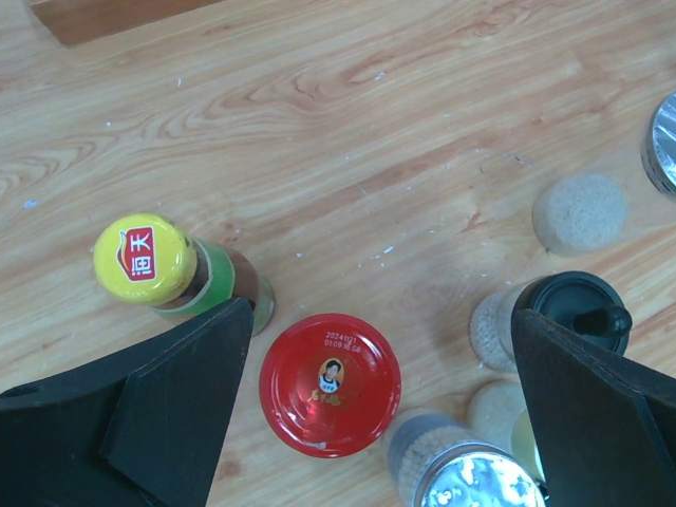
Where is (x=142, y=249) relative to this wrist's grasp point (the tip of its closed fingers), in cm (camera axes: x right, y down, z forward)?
(-8.2, -2.1, 1.8)

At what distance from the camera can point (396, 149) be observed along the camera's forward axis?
0.38 m

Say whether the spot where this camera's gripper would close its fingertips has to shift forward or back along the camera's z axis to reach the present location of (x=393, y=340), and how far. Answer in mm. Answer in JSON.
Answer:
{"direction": "forward", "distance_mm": 199}

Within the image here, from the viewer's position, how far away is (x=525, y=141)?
0.38 m

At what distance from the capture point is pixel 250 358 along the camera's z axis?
343 mm

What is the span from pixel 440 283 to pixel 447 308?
0.02 meters

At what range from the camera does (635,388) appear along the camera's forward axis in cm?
7.7

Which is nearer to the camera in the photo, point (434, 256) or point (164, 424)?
point (164, 424)

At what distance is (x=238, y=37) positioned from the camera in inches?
15.56

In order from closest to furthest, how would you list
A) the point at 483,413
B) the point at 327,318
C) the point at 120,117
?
the point at 327,318 → the point at 483,413 → the point at 120,117

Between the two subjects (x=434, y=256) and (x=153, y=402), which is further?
(x=434, y=256)

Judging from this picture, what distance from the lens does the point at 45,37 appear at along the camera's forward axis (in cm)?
39.2

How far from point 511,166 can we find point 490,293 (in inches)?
4.38

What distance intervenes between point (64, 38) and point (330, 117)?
216 mm

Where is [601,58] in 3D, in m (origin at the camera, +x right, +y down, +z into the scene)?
(0.244, -0.181, 0.399)

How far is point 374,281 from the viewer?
1.168ft

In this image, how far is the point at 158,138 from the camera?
0.38 metres

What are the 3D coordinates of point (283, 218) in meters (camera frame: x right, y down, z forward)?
(-0.042, -0.028, 0.365)

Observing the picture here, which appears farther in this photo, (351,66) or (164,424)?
(351,66)

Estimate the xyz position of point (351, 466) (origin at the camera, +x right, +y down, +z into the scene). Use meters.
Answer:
(0.010, 0.155, 0.330)

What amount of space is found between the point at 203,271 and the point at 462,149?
0.26 m

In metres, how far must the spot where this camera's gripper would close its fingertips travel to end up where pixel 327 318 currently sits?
0.07

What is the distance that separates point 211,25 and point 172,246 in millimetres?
302

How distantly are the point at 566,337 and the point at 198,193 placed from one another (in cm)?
31.6

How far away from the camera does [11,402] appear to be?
6.7cm

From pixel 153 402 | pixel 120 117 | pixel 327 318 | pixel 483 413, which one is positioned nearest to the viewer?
pixel 153 402

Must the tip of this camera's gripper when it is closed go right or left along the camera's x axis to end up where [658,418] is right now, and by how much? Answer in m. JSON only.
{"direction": "right", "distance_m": 0.036}
